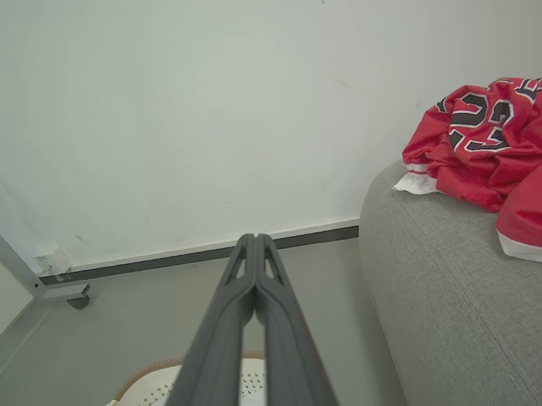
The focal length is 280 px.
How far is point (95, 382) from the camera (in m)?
0.659
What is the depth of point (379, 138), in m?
0.672
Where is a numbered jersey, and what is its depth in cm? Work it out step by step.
Position in the image: (489, 130)
Edge pixels: (468, 200), (498, 79)
Apparent size = sqrt((498 - 468)**2 + (200 - 79)**2) = 125 px
True size ~ 13.4 cm
Distance from the camera = focal length * true size / apparent size = 280 * 13.4 / 125 = 30.0 cm
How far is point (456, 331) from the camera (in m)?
0.239
